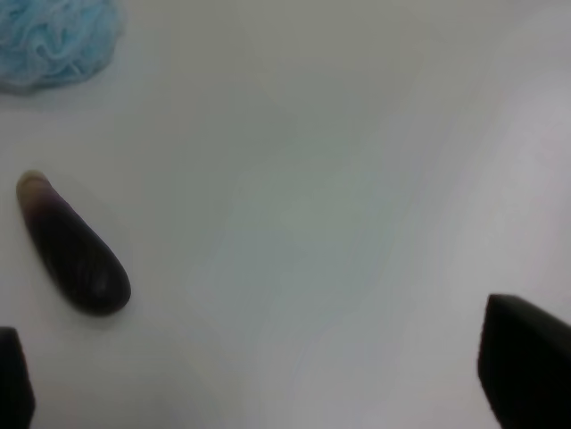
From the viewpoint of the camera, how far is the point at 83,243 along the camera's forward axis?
1.301ft

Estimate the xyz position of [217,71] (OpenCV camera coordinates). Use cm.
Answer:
(-7.4, -15.5, 55.1)

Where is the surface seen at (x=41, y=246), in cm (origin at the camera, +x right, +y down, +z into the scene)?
(-18.0, 1.4, 39.9)

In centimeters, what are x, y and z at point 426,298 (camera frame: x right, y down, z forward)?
(10.3, 5.5, 42.0)

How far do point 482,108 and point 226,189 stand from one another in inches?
10.49

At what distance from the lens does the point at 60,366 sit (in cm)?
37.8

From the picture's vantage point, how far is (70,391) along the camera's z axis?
0.37 meters

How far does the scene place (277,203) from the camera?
46.4 cm

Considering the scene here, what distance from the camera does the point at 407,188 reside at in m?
0.48

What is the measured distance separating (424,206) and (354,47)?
21.0 centimetres

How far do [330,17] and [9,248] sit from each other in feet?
1.32

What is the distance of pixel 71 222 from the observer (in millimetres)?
411

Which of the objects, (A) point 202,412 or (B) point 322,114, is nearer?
(A) point 202,412

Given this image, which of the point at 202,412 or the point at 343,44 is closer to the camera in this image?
the point at 202,412

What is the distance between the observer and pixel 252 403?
1.213 ft

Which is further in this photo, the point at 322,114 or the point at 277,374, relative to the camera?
the point at 322,114

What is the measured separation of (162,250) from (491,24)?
1.463 feet

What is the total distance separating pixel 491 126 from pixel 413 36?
14.4 cm

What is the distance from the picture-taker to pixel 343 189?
476 mm

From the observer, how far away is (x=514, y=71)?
57.4cm

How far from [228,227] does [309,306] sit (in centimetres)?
9.5
